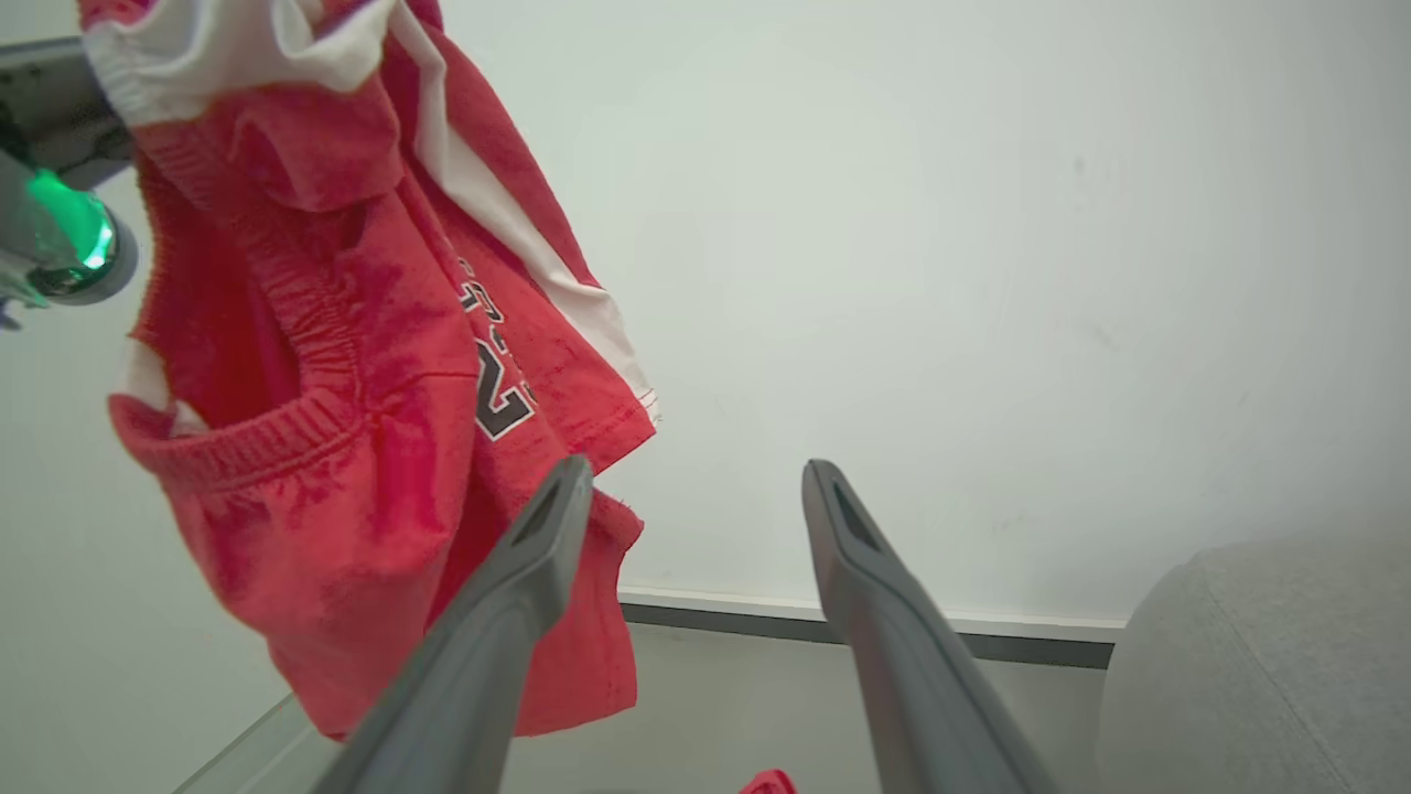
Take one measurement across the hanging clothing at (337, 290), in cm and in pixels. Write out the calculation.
True size ≈ 13.9 cm
Edge pixels: (115, 428), (538, 167)
Size in pixels = sqrt((538 - 115)^2 + (428 - 167)^2) = 497 px
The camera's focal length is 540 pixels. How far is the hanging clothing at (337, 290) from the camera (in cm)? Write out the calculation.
Depth = focal length * true size / size in pixels = 540 * 13.9 / 497 = 15.1 cm
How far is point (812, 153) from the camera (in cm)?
55.5
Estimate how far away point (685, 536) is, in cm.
81.1
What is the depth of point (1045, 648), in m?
0.678
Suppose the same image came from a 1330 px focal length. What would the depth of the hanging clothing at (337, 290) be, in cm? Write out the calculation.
Depth = focal length * true size / size in pixels = 1330 * 13.9 / 497 = 37.2 cm
